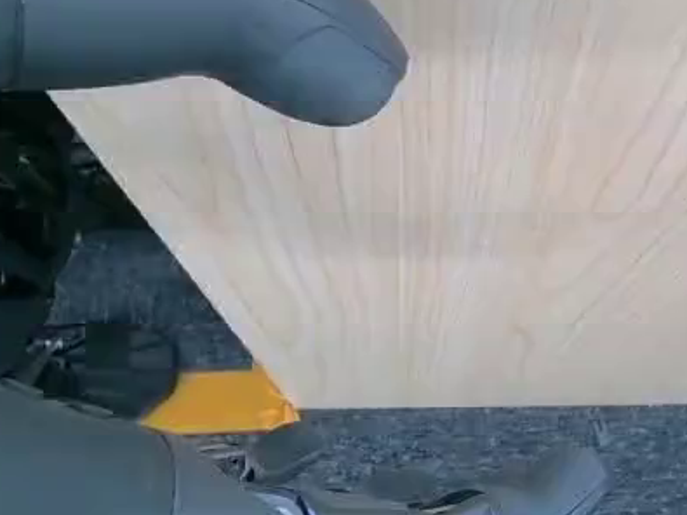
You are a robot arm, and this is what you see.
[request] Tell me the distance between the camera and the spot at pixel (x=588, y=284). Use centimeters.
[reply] 36.1 cm.
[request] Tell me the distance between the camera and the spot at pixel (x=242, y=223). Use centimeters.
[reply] 30.1 cm.
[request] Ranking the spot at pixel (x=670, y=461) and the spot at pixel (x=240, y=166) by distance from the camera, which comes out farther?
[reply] The spot at pixel (x=670, y=461).
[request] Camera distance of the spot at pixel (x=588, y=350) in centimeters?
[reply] 48.9 cm.
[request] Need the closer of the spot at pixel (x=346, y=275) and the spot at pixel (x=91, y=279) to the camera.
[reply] The spot at pixel (x=346, y=275).
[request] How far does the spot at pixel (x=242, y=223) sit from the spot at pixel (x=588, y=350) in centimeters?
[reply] 28.7 cm.
